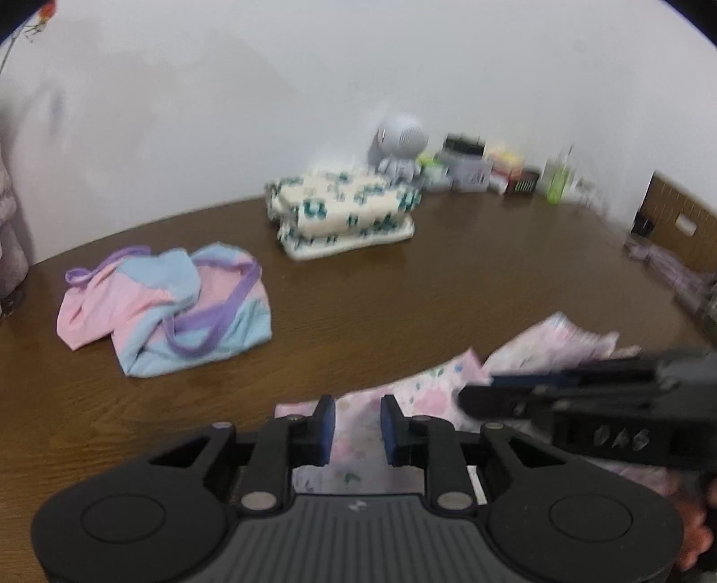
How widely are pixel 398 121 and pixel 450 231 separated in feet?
0.73

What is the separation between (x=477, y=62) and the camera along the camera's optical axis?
49.4 centimetres

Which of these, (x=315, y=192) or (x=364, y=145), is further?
(x=364, y=145)

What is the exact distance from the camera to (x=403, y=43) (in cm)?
42.3

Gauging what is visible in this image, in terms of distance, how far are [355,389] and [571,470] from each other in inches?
6.49

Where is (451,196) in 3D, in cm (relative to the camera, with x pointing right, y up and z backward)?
(16.4, 22.7, -54.3)

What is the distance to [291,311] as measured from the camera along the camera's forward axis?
274mm

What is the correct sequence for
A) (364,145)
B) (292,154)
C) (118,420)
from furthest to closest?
(364,145), (292,154), (118,420)

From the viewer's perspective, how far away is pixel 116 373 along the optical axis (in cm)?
20.4

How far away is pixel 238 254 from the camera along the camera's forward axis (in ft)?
0.99

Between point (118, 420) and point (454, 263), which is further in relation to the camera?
point (454, 263)

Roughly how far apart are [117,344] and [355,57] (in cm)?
52.7

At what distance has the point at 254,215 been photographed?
41.9 centimetres

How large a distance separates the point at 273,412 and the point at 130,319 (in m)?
0.14

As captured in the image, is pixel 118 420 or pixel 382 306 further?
pixel 382 306

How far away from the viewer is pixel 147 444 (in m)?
0.17

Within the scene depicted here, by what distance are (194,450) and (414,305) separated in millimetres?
238

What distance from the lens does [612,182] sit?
3.305 feet

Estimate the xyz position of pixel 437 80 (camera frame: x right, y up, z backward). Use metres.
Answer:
(0.151, 0.466, -0.497)

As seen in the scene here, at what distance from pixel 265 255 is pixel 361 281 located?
4.28 inches

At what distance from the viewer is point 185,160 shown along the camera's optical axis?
404mm

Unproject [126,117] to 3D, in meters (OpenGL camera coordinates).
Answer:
(-0.326, 0.292, -0.313)

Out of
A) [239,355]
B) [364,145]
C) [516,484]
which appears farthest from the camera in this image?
[364,145]
